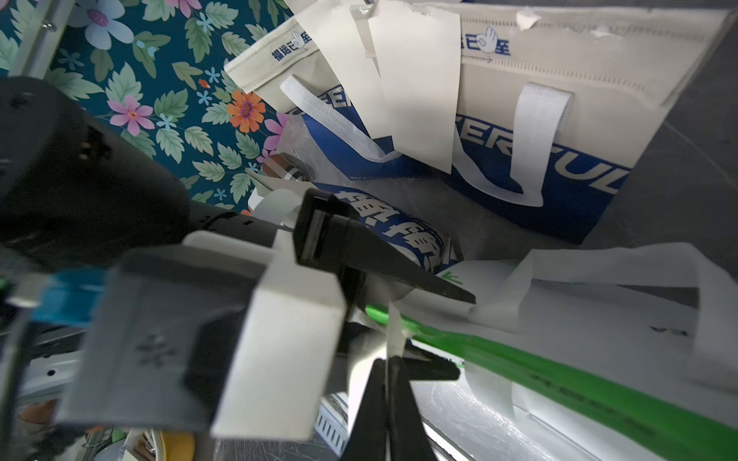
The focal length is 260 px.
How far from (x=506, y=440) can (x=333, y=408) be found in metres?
0.266

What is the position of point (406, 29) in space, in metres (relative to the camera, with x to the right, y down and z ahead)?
(0.017, -0.121, 0.172)

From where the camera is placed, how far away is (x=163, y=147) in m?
0.571

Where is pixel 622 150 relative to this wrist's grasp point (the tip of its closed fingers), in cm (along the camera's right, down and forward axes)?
(13.7, -9.0, 5.2)

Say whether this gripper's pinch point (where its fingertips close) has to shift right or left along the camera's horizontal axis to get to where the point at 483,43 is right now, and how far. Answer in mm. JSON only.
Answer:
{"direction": "right", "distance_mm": 59}

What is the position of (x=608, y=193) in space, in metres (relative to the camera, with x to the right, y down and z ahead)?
(0.160, -0.020, 0.182)

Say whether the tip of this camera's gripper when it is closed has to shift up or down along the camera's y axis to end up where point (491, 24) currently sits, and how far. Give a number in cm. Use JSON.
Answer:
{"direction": "up", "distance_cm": 15.1}

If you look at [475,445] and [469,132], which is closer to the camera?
[469,132]

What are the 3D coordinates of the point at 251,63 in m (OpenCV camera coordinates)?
(-0.141, -0.164, 0.282)

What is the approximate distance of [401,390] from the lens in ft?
0.245

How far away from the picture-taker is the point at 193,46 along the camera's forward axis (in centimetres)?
56.1

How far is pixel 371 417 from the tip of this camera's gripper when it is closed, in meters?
0.026

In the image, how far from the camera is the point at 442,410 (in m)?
0.345

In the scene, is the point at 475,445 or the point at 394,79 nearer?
the point at 394,79

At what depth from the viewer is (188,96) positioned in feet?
1.899

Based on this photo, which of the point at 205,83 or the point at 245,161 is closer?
the point at 205,83

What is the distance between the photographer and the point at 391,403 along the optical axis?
0.071 m

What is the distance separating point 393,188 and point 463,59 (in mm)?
302

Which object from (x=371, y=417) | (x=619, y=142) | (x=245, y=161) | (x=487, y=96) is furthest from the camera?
(x=245, y=161)

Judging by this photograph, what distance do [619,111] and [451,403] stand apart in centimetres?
34.7

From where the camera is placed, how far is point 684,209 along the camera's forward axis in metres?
0.264

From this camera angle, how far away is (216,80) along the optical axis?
2.003ft

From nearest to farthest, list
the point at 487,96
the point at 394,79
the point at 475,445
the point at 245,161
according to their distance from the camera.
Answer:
the point at 487,96
the point at 394,79
the point at 475,445
the point at 245,161

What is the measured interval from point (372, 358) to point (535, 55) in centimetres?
17.3

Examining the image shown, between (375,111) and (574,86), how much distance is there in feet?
0.647

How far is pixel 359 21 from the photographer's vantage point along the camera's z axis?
196mm

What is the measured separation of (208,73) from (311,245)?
0.678m
